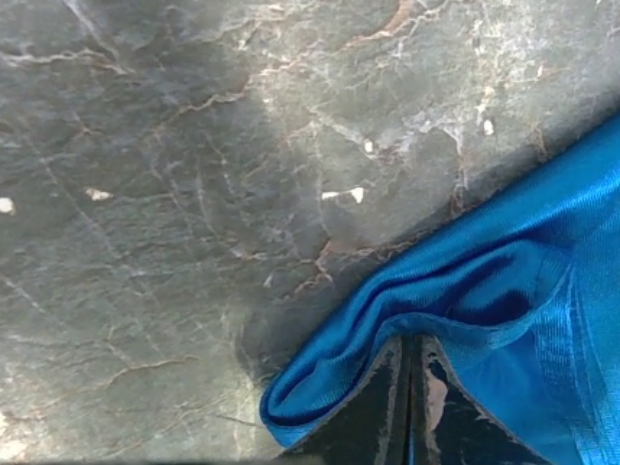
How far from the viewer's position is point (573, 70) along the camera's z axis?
12.9cm

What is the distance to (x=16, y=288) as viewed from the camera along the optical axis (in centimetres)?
11.6

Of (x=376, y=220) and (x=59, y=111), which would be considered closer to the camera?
(x=59, y=111)

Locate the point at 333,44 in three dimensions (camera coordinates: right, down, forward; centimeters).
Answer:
(0.4, -3.3, 11.1)

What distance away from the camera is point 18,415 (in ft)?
0.424

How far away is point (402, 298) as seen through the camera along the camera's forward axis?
14.1 centimetres

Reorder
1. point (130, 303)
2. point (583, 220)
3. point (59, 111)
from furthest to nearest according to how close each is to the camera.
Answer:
point (583, 220) → point (130, 303) → point (59, 111)

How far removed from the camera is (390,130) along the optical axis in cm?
12.3

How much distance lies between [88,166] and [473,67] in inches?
2.83

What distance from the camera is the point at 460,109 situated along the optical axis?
0.411 ft

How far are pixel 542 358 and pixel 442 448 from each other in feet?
0.347

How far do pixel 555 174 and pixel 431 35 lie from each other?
0.154 ft

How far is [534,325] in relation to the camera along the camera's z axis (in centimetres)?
16.1

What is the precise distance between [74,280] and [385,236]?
6.0 centimetres

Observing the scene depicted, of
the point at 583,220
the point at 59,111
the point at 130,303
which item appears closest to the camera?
the point at 59,111

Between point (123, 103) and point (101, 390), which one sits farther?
point (101, 390)

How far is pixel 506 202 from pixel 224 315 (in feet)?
0.218

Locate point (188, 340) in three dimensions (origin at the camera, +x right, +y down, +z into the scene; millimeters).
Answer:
(-24, 22, 133)

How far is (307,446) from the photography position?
0.272 ft

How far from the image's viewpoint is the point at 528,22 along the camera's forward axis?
0.120 meters

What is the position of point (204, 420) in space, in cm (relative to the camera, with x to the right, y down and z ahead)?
(-2.3, 4.3, 14.6)
